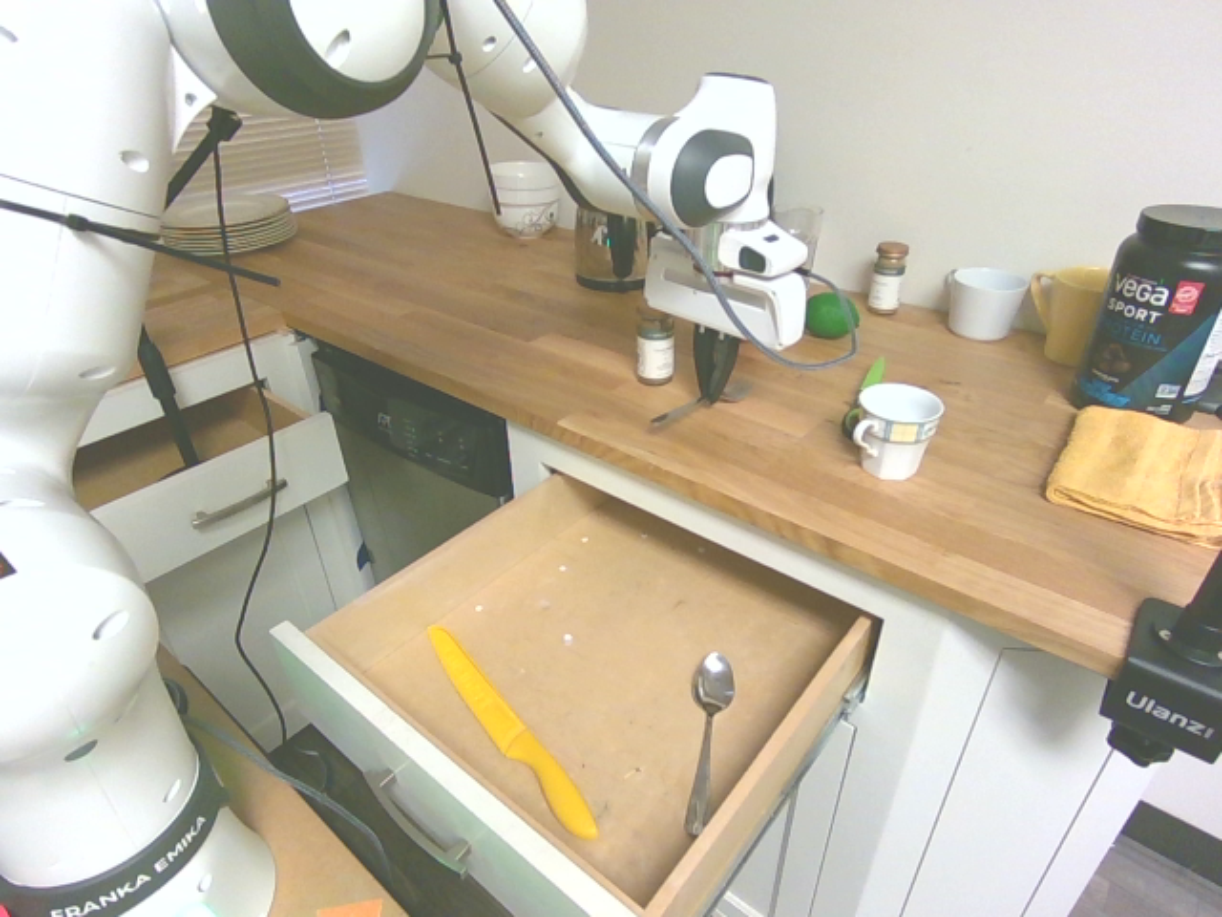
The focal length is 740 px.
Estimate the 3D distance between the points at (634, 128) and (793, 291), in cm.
22.1
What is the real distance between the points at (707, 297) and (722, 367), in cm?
8.4
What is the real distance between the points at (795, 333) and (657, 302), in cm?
17.8
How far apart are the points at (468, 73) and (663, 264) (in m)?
0.39
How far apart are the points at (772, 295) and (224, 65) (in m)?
0.53
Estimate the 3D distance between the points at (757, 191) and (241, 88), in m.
0.50
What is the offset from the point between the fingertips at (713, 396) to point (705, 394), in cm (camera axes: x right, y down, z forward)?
-1.0, -0.2, -0.6
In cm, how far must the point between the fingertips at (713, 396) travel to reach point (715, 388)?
2.2
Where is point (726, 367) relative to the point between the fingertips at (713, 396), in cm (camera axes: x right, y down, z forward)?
1.1, -3.0, -3.5
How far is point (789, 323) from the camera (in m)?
0.76
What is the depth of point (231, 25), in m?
0.32
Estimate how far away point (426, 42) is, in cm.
36.2
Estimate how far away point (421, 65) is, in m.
0.37
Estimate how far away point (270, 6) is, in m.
0.31
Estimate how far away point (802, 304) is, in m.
0.76
